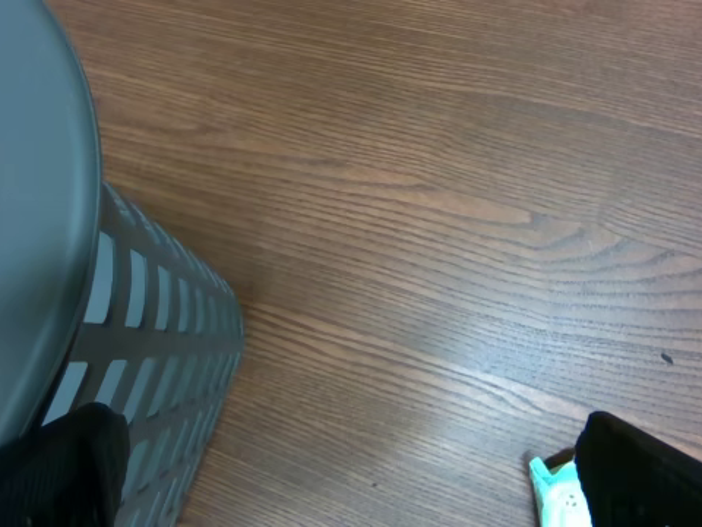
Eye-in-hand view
Does the spot at (299, 224) or the spot at (40, 177) sit farther from the camera? Answer: spot at (299, 224)
What's the z-distance of the spot at (502, 174) from the camera? In cm, please. Number only. Answer: 36.2
Estimate the distance between the camera and the spot at (502, 141). In cm, please. Number only. Answer: 36.7
The spot at (196, 192) to the spot at (424, 412), how far? In cm, please. Number only. Answer: 24.4
Range to the spot at (326, 90)? In cm, please. Number only. Answer: 38.9
From where this photo was taken, how far away is the spot at (424, 412)? In cm, please. Number only. Answer: 33.5
How far does the spot at (196, 192) lie from the point of view of this shot? In cm, please. Number only. Answer: 38.2
Distance from the spot at (326, 90) to the spot at (299, 224)? In cm, please. Number only. Answer: 11.5
